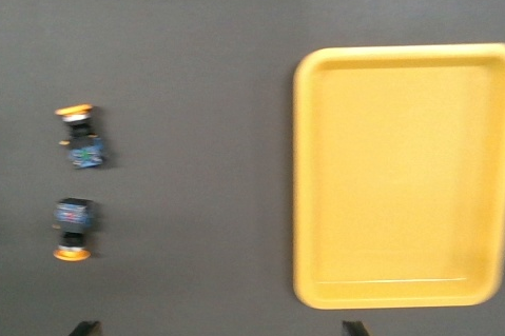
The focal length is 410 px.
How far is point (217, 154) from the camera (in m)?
0.527
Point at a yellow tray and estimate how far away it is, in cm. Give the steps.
Position in the image: (408, 130)
Edges: (410, 46), (410, 305)
Span in the image = 305 − 46 = 259 px
Real span ≈ 33.3 cm
Distance = focal length × real span ÷ span in the image = 410 × 33.3 ÷ 259 = 52.7 cm
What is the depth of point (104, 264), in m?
0.569
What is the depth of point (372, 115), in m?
0.506
